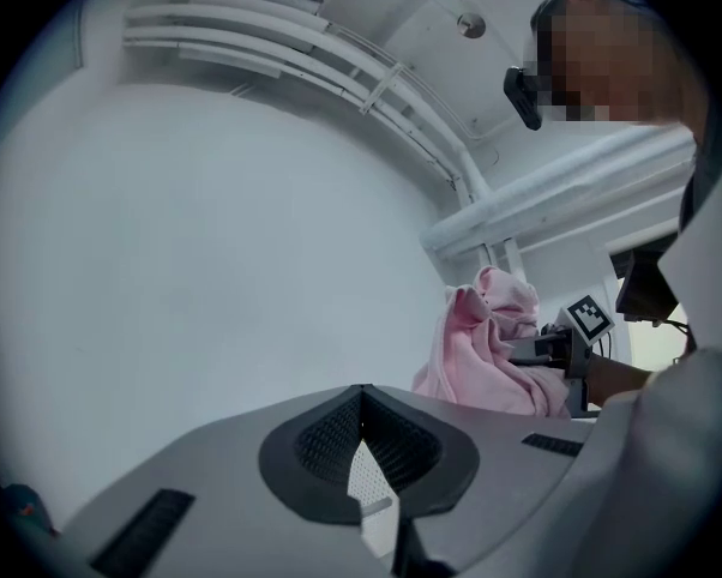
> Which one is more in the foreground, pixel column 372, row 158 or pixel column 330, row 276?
pixel column 330, row 276
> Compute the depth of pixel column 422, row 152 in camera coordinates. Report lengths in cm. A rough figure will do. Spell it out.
one hundred nineteen centimetres
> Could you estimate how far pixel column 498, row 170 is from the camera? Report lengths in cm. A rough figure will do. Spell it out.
one hundred fourteen centimetres
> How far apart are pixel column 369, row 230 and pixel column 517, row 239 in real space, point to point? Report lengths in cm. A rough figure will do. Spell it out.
one hundred four centimetres
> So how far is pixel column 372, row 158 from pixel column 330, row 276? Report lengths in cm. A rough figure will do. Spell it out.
one hundred four centimetres
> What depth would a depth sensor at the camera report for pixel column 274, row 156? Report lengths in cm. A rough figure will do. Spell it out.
seventy-five centimetres
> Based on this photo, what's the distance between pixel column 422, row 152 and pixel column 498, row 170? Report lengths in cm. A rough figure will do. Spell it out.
sixty-six centimetres
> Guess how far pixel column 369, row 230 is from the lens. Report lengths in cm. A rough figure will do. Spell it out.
ninety-eight centimetres
